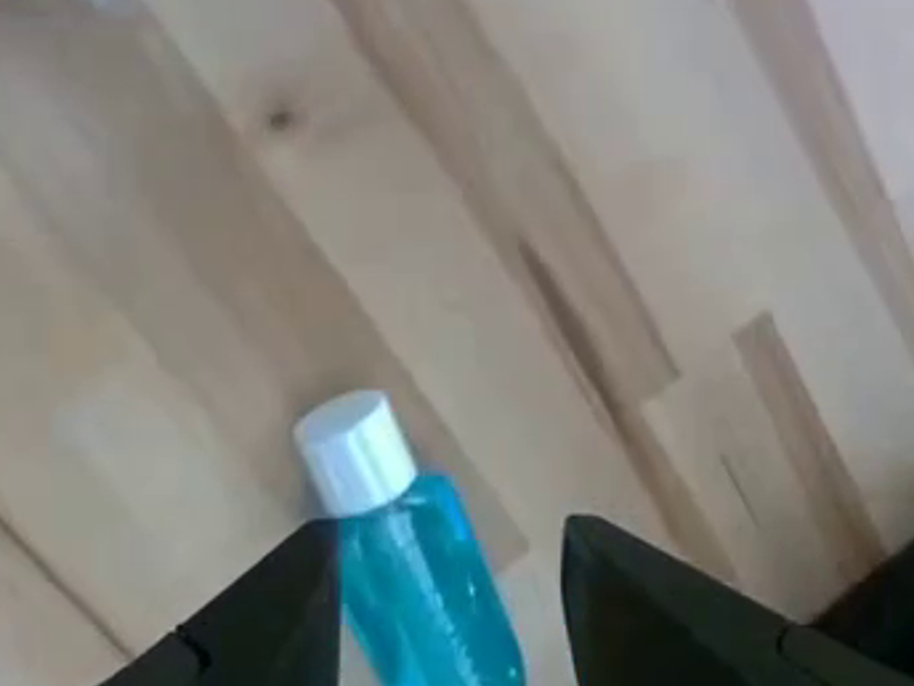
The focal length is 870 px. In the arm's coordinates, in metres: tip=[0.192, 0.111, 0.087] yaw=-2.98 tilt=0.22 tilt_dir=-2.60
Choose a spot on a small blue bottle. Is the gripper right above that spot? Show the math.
Small blue bottle: at (418, 604)
Going straight down, the gripper lands at: (348, 387)
Error right in the picture ~ 0.014 m
Error up in the picture ~ -0.049 m
Picture right, in the arm's axes = (cos(yaw), sin(yaw)) = (cos(-2.98), sin(-2.98)) = (-0.987, -0.161)
Picture up, in the arm's axes = (-sin(yaw), cos(yaw)) = (0.161, -0.987)
Move = error right * picture right + error up * picture up = 0.014 * (-0.987, -0.161) + (-0.049) * (0.161, -0.987) = (-0.022, 0.046) m
Goal = tip + move = (0.192, 0.111) + (-0.022, 0.046) = (0.170, 0.157) m
Distance to move = sqrt((-0.022)**2 + 0.046**2) = 0.051 m
Lined up (within 0.02 m)? 0.051 >= 0.02, so no
